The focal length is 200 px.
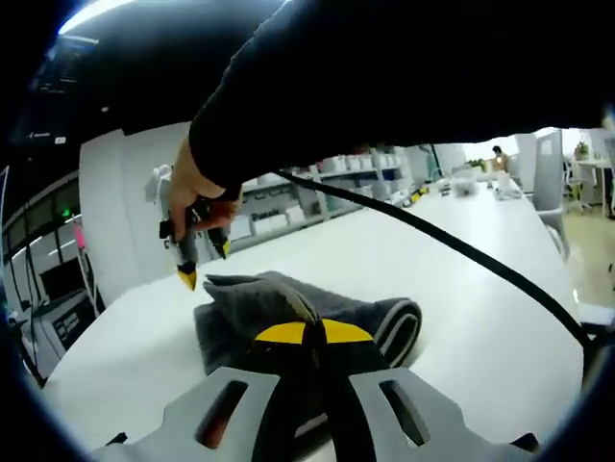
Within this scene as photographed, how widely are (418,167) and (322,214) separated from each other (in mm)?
3623

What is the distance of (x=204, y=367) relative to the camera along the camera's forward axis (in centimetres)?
17.2

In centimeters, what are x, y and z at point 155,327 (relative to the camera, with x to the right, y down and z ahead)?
(-31.4, 19.5, 28.5)

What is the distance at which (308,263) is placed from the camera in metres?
0.52

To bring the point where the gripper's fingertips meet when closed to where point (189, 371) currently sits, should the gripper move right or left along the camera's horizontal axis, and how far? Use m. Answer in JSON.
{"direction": "left", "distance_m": 0.142}

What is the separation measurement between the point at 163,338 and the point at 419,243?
0.55m

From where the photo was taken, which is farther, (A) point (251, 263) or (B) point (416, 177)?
(B) point (416, 177)

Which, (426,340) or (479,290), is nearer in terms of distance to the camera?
(426,340)

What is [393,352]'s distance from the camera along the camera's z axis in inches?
5.16

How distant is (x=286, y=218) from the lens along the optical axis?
2840 mm

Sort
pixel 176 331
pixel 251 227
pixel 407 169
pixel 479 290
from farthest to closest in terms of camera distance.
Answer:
pixel 407 169
pixel 251 227
pixel 176 331
pixel 479 290

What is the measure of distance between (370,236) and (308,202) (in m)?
2.92

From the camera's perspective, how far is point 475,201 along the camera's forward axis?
64.5 centimetres

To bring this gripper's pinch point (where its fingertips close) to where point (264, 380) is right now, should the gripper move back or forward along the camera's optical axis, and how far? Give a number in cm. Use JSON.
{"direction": "back", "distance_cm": 6.8}

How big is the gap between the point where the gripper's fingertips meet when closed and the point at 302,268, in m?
0.37

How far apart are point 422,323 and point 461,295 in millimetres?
70

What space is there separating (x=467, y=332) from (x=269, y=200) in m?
3.09

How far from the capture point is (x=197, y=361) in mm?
187

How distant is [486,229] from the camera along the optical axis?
0.34m

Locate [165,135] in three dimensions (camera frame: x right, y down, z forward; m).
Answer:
(-2.074, -1.355, 2.123)

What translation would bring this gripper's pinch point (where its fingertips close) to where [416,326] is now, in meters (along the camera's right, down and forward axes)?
(0.090, 0.029, 0.015)

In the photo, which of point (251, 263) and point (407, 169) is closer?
point (251, 263)

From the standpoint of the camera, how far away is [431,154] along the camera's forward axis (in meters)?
1.79

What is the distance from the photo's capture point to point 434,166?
178.0 centimetres

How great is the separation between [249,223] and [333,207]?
5.094 ft

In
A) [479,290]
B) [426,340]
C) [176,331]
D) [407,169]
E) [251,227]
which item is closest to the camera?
[426,340]

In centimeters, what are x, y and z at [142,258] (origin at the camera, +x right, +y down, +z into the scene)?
(-212.5, 35.2, 190.3)
